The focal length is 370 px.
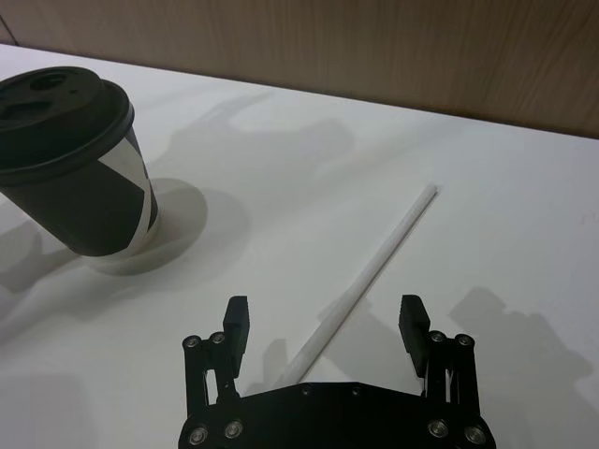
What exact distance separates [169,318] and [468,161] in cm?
25.4

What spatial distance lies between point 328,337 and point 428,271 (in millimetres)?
78

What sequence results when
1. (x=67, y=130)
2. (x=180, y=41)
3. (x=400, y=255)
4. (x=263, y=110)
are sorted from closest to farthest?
(x=67, y=130), (x=400, y=255), (x=263, y=110), (x=180, y=41)

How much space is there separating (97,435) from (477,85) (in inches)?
14.45

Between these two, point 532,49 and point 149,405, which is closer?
point 149,405

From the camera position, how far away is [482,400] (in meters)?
0.185

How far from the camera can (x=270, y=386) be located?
194 millimetres

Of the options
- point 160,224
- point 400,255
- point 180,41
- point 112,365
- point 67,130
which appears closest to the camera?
point 67,130

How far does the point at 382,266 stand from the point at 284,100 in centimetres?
21.7

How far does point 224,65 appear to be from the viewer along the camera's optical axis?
1.326ft

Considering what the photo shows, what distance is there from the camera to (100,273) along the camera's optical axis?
24.6 centimetres

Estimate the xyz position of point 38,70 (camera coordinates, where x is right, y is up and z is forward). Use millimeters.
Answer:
(-152, 89, 210)

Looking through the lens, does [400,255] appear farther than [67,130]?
Yes

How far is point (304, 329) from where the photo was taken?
215 millimetres

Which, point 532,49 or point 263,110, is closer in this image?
point 532,49

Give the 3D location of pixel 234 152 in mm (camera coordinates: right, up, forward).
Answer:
(-59, 64, 325)

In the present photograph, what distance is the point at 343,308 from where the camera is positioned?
0.222m

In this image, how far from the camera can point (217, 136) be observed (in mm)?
343

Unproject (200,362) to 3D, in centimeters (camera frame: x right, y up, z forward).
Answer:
(-3.9, -5.3, 14.1)

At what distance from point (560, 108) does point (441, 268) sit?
0.191m

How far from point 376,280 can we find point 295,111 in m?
0.202

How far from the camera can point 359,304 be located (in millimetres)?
224

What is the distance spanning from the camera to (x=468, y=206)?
0.270m
